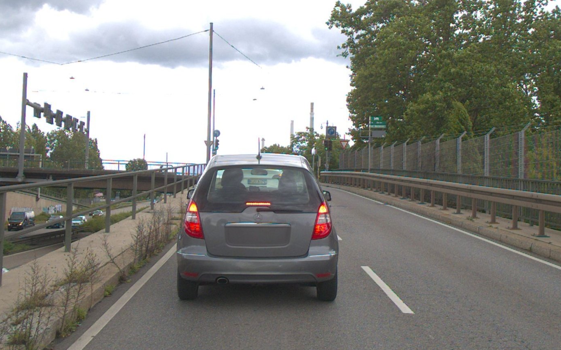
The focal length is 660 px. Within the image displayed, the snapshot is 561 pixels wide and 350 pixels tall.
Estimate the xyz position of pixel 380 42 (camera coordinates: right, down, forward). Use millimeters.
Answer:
(6469, -8177, 42371)

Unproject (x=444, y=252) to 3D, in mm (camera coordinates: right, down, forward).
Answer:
(2815, 1272, 11280)

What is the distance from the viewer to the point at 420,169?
25915 mm

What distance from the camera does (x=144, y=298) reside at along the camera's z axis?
7176 millimetres

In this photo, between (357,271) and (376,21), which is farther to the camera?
(376,21)

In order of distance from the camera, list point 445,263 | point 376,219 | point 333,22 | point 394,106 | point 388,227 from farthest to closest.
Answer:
point 333,22 > point 394,106 > point 376,219 > point 388,227 > point 445,263

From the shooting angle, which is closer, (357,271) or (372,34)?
(357,271)

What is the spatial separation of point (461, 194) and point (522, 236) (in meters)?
5.19

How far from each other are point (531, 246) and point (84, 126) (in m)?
69.8

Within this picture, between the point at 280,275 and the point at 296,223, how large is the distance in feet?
1.77

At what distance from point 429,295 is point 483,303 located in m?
0.66

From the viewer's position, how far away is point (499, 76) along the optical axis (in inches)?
1516

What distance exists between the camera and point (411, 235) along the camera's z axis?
13655 mm

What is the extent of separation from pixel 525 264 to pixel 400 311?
13.5ft

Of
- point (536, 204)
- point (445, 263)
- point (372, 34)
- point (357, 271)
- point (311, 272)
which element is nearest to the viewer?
point (311, 272)

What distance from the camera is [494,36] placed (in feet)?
126

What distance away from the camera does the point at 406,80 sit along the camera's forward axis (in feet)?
124

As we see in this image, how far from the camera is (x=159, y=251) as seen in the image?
10.7 meters

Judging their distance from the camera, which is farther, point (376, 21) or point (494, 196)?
point (376, 21)

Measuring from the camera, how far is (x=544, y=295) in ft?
25.3

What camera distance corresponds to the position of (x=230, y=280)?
266 inches

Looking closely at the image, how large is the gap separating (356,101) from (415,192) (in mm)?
22230

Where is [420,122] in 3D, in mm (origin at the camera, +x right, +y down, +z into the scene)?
(7587, -2731, 35360)
